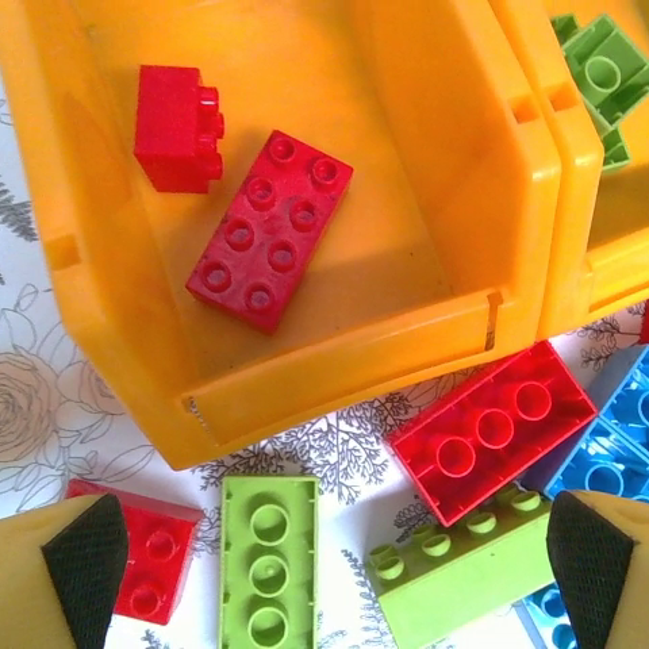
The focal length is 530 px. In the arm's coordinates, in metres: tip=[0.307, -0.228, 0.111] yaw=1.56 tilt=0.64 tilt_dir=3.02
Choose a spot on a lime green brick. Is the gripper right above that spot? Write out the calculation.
Lime green brick: at (606, 68)
Going straight down, the gripper lands at: (314, 474)
Offset right in the picture ≈ 0.098 m
Offset up in the picture ≈ 0.133 m
Picture right, in the arm's axes = (cos(yaw), sin(yaw)) = (cos(1.56), sin(1.56)) = (0.011, 1.000)
Picture up, in the arm's axes = (-sin(yaw), cos(yaw)) = (-1.000, 0.011)
Move = offset right · picture right + offset up · picture up = 0.098 · (0.011, 1.000) + 0.133 · (-1.000, 0.011) = (-0.132, 0.099) m
Goal = tip + move = (0.307, -0.228) + (-0.132, 0.099) = (0.175, -0.129) m
Distance to move = √((-0.132)² + 0.099²) = 0.165 m
Lined up (within 0.02 m)? 0.165 ≥ 0.02, so no
